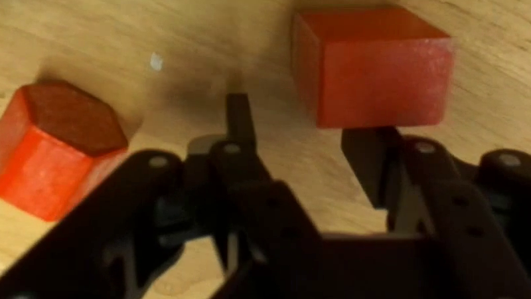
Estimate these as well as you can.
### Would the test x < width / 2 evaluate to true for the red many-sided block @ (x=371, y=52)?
no

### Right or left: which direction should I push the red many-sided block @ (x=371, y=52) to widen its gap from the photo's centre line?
right

